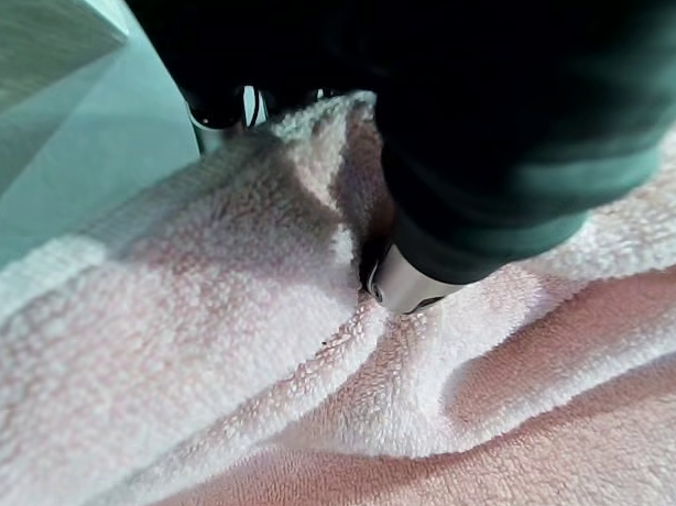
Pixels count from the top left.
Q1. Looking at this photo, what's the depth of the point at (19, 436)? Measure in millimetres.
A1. 89 mm.

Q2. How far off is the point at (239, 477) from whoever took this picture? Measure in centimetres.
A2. 11 cm.

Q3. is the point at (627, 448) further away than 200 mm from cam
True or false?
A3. False.

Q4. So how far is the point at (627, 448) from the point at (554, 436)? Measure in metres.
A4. 0.02 m.

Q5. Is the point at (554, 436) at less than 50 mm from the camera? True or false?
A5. False.

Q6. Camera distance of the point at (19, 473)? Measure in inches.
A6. 3 in.

